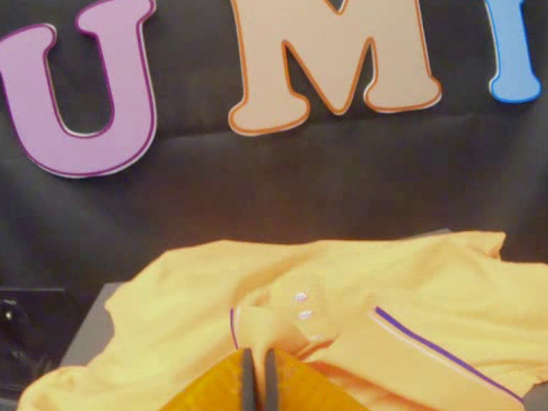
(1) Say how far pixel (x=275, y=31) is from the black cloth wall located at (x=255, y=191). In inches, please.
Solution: 10.6 in.
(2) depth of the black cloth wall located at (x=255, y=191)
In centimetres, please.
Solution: 53.4 cm.
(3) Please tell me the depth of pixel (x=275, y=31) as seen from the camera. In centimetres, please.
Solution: 43.8 cm.
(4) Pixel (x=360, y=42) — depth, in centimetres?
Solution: 45.3 cm.
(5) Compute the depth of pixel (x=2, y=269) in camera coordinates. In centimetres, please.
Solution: 54.0 cm.
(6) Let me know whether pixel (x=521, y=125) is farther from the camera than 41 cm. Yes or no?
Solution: Yes.
